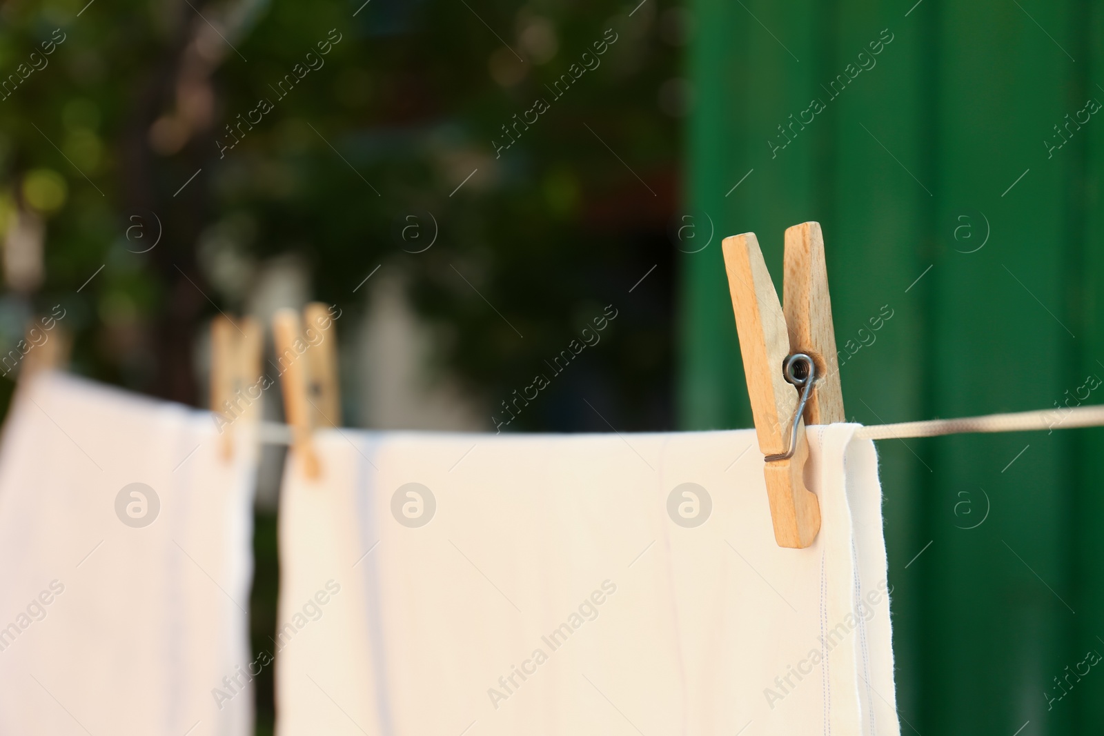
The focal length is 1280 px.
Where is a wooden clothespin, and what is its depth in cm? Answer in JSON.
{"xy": [786, 368], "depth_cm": 28.4}
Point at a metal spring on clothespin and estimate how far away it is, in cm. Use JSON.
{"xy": [800, 380], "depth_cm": 28.6}
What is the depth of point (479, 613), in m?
0.369
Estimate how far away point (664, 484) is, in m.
0.321
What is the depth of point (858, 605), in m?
0.281
